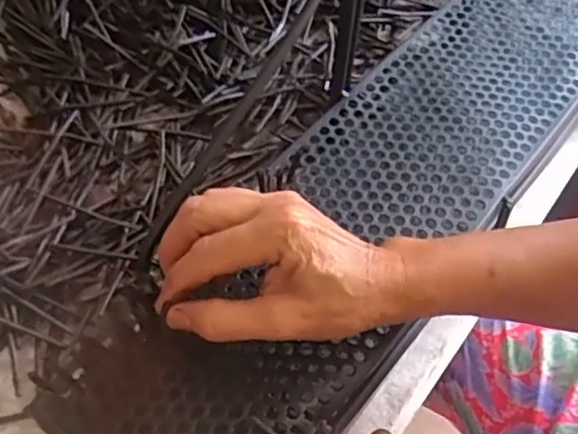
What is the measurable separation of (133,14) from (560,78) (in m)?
0.383

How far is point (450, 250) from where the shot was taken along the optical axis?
1.137ft

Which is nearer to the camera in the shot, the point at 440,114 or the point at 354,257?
the point at 354,257

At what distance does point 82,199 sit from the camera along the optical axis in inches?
20.16

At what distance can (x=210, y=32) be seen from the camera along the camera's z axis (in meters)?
0.613

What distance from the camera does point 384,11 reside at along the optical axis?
67.0cm

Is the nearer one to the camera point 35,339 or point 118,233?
point 35,339

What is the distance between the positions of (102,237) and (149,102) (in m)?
0.155

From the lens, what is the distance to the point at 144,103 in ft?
1.942

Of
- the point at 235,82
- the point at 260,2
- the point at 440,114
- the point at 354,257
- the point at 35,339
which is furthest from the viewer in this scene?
the point at 260,2

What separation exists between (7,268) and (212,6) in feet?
1.066

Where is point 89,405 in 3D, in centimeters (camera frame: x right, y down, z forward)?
(-10.9, 10.4, 34.9)

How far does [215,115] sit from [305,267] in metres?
0.283

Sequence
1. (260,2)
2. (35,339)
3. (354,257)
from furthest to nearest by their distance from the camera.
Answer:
(260,2) → (35,339) → (354,257)

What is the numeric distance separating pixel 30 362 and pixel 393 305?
10.24 inches

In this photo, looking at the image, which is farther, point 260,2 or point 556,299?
point 260,2

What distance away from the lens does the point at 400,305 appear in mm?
329

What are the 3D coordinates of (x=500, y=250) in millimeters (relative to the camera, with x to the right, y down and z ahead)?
(115, 19, 340)

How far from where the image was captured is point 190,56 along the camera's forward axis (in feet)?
1.982

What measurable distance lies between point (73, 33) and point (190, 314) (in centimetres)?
38.2

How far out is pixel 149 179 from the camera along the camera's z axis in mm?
541

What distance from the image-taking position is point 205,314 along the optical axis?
1.031 feet

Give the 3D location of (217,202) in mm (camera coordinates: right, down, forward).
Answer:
(-35, -6, 325)
